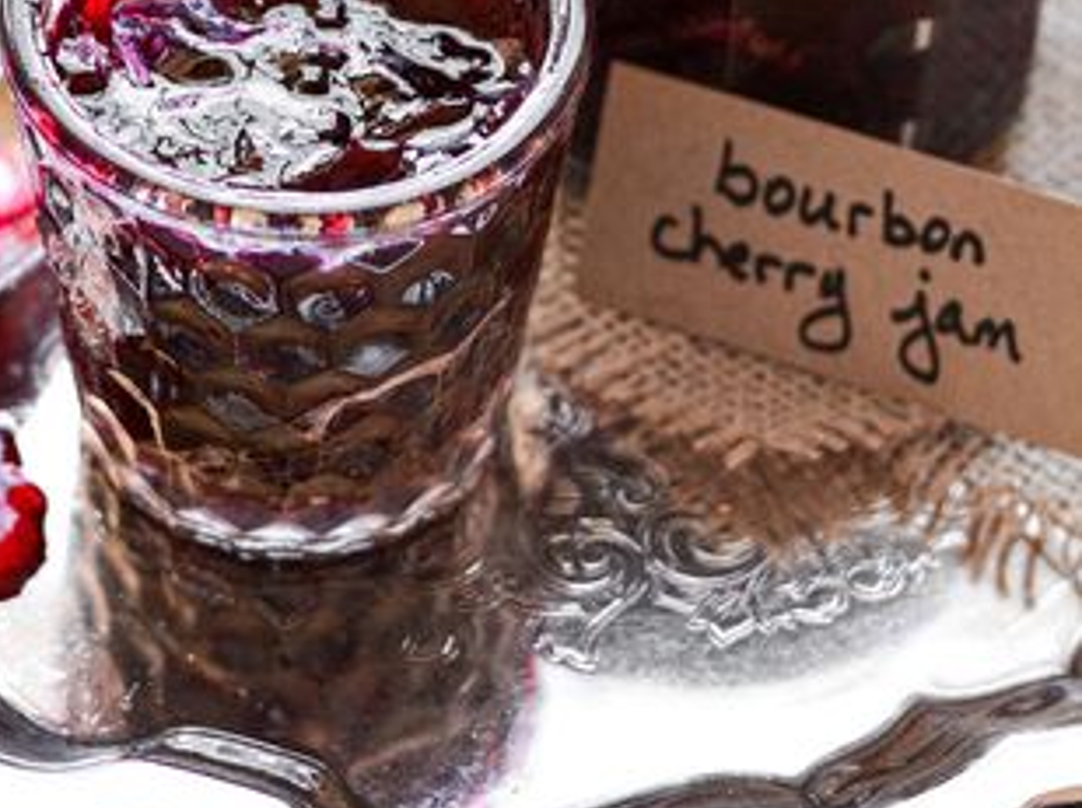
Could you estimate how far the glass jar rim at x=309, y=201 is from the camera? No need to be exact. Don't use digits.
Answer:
fifty-five centimetres
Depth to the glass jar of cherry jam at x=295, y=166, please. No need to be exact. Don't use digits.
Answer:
fifty-six centimetres
